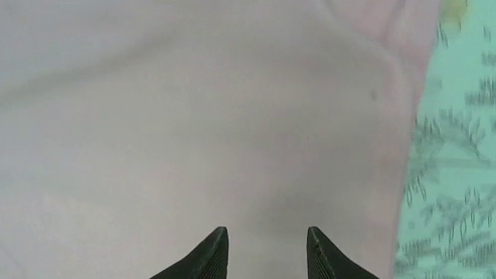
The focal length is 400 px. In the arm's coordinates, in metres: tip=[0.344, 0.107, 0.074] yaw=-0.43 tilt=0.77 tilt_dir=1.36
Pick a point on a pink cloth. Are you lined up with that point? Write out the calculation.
Pink cloth: pixel (154, 93)
Spot straight below the gripper: (293, 206)
Offset right in the picture ≈ -0.078 m
Offset up in the picture ≈ 0.061 m
Picture right, in the arm's axes = (cos(yaw), sin(yaw)) = (cos(-0.43), sin(-0.43)) = (0.909, -0.417)
Picture up, in the arm's axes = (-sin(yaw), cos(yaw)) = (0.417, 0.909)
Move = offset right × picture right + offset up × picture up = -0.078 × (0.909, -0.417) + 0.061 × (0.417, 0.909) = (-0.045, 0.088) m
Goal = tip + move = (0.344, 0.107) + (-0.045, 0.088) = (0.299, 0.195) m
Length of the move = √((-0.045)² + 0.088²) = 0.099 m
Lined up (within 0.02 m)? 0.099 ≥ 0.02, so no
